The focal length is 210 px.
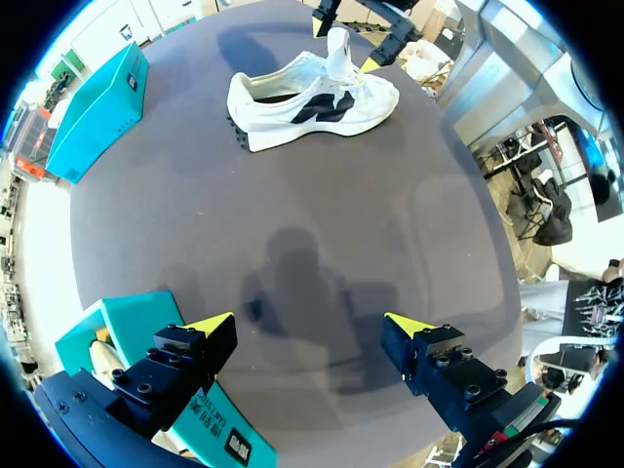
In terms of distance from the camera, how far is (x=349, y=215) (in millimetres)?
292

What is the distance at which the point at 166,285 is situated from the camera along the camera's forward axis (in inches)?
10.25

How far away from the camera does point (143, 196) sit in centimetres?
27.7

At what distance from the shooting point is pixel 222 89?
0.32m

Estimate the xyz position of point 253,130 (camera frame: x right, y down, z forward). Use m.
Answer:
(-0.082, -0.154, 0.258)

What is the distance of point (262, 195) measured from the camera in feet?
0.95

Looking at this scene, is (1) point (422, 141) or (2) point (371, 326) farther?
(1) point (422, 141)

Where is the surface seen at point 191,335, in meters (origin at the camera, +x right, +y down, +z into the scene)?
(-0.050, 0.041, 0.069)

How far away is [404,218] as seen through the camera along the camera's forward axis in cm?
29.6

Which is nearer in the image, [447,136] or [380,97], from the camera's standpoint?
[380,97]

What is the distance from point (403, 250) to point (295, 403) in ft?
0.96

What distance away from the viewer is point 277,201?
0.946ft

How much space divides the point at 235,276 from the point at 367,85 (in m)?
0.37

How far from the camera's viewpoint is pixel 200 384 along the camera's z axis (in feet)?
0.19

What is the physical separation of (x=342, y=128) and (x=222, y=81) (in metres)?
0.29

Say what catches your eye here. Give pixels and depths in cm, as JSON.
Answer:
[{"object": "shoe", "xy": [312, 97], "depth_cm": 22.7}]

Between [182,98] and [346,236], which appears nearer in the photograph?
[346,236]

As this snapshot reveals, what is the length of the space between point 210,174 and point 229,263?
0.479 ft
